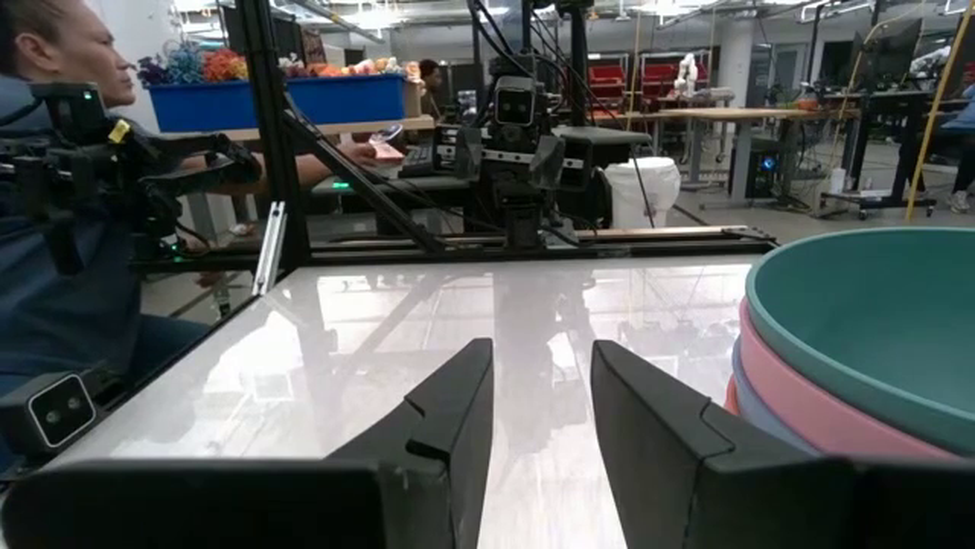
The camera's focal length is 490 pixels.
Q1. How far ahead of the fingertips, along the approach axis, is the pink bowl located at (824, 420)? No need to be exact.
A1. approx. 3 centimetres

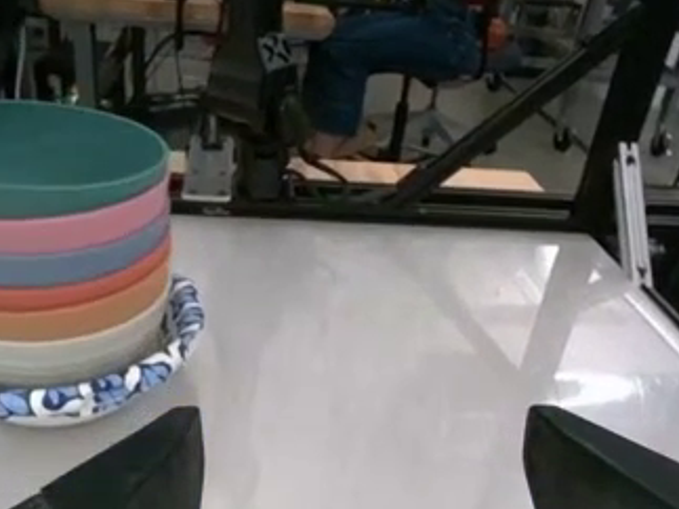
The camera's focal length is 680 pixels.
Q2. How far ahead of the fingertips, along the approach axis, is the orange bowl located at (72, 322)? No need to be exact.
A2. approx. 27 centimetres

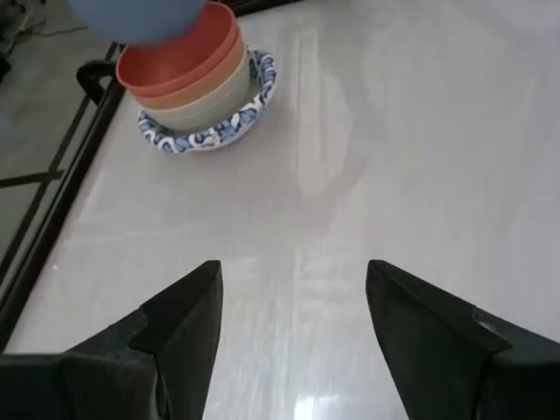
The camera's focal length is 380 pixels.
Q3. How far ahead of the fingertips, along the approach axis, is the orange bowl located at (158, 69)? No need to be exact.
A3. approx. 41 centimetres

